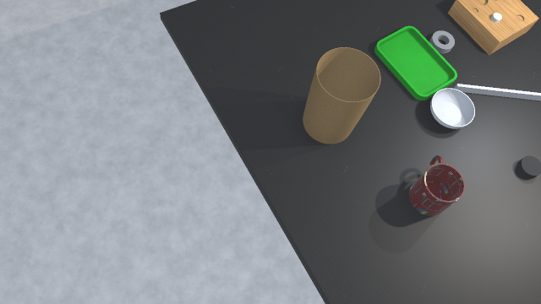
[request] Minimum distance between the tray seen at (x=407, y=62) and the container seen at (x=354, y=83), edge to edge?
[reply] 18 cm.
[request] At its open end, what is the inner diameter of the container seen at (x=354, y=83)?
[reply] 14 cm.
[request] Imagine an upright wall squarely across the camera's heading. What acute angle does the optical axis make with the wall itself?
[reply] 26 degrees.
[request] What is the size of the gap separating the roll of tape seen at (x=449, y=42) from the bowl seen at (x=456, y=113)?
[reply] 14 cm.
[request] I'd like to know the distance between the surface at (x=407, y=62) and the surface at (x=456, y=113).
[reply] 19 cm.
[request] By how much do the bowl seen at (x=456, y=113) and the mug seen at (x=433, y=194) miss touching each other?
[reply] 11 cm.
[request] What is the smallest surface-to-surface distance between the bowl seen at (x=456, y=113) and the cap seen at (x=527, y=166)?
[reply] 15 cm.
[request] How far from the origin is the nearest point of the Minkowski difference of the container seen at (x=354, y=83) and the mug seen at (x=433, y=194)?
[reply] 19 cm.
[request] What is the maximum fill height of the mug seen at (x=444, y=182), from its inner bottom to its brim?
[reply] 9 cm.
